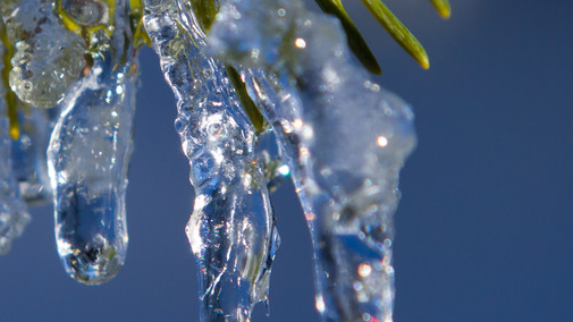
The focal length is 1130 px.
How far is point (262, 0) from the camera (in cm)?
5.1
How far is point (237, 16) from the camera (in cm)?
5.1
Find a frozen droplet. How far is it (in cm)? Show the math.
Location: (94, 167)
Endpoints: (84, 284), (106, 43)
Apparent size = √((106 − 84)² + (284 − 43)²) = 242 px
Actual size ≈ 1.5 cm
Depth = focal length × actual size ÷ apparent size = 1130 × 1.5 ÷ 242 = 7.0 cm
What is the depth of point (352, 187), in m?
0.050
